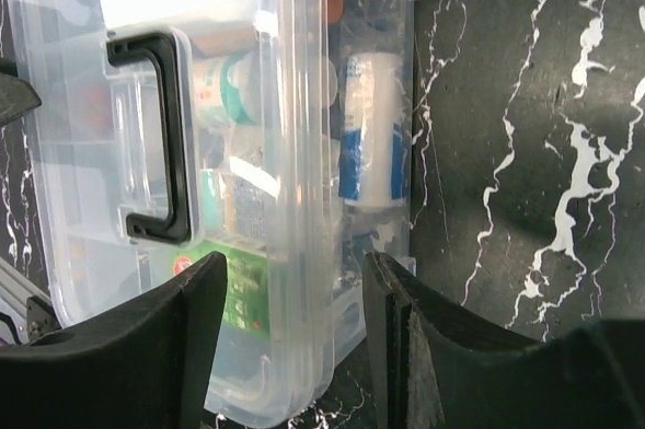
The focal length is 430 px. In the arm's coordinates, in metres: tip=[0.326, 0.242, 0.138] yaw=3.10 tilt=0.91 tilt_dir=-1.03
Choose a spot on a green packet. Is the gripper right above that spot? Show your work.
Green packet: at (245, 313)
Spot straight below the gripper: (294, 259)
Error right in the picture ≈ -0.021 m
Error up in the picture ≈ -0.024 m
Picture right, in the arm's axes = (cos(yaw), sin(yaw)) = (cos(3.10), sin(3.10)) = (-0.999, 0.042)
Picture up, in the arm's axes = (-sin(yaw), cos(yaw)) = (-0.042, -0.999)
Move = error right × picture right + error up × picture up = -0.021 × (-0.999, 0.042) + (-0.024) × (-0.042, -0.999) = (0.022, 0.023) m
Goal = tip + move = (0.326, 0.242) + (0.022, 0.023) = (0.348, 0.265) m
Length of the move = √(0.022² + 0.023²) = 0.032 m
Lined up (within 0.02 m)? 0.032 ≥ 0.02, so no
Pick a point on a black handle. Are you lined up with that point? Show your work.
Black handle: at (156, 47)
Spot straight below the gripper: (294, 259)
Error right in the picture ≈ -0.050 m
Error up in the picture ≈ 0.073 m
Picture right, in the arm's axes = (cos(yaw), sin(yaw)) = (cos(3.10), sin(3.10)) = (-0.999, 0.042)
Picture up, in the arm's axes = (-sin(yaw), cos(yaw)) = (-0.042, -0.999)
Move = error right × picture right + error up × picture up = -0.050 × (-0.999, 0.042) + 0.073 × (-0.042, -0.999) = (0.047, -0.075) m
Goal = tip + move = (0.326, 0.242) + (0.047, -0.075) = (0.373, 0.167) m
Length of the move = √(0.047² + (-0.075)²) = 0.089 m
Lined up (within 0.02 m)? 0.089 ≥ 0.02, so no
